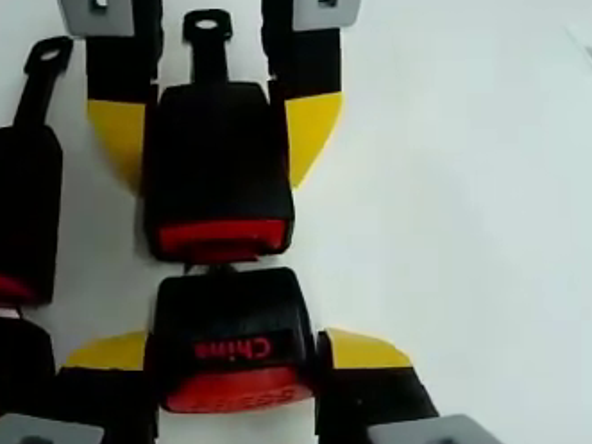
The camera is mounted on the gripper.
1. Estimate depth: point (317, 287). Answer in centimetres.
15.4
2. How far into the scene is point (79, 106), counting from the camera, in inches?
6.4
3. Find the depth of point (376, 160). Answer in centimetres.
18.5
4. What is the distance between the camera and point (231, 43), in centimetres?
19.2
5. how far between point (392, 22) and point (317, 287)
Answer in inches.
7.2
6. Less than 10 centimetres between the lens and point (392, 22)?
No
